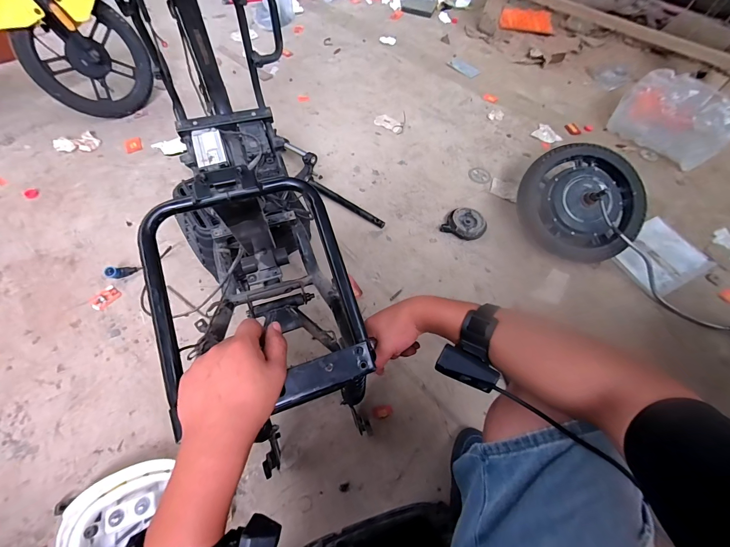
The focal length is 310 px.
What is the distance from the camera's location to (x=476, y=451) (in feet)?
1.43

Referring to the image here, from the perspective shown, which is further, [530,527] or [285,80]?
[285,80]

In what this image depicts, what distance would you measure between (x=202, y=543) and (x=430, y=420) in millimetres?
625

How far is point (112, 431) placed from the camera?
0.72 metres

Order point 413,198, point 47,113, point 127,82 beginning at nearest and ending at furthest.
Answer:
point 413,198, point 47,113, point 127,82

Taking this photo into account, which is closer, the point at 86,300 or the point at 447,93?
the point at 86,300

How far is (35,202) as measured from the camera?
108.0 cm

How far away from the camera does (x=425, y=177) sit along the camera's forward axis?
4.124 ft

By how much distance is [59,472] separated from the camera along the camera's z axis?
26.71 inches

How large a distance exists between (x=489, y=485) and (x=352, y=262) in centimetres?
70.3

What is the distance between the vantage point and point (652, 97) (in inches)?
55.52

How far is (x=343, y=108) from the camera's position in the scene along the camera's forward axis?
1.45 meters

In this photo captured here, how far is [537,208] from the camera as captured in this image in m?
1.07

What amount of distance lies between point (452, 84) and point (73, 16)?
1587mm

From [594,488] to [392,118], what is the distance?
4.789ft

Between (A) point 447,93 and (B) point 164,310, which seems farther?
(A) point 447,93

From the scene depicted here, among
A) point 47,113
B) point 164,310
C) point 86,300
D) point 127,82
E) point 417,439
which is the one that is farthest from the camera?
point 127,82

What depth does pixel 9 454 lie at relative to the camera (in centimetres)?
69.1

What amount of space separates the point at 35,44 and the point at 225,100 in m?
1.00

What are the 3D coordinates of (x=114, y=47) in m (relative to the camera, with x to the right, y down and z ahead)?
(-1.034, -0.932, 1.278)

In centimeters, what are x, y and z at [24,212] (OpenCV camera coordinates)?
(-115.5, -20.9, 105.3)

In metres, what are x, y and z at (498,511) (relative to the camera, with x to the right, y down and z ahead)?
(0.161, 0.288, 0.374)

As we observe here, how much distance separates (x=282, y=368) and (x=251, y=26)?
226.1 centimetres
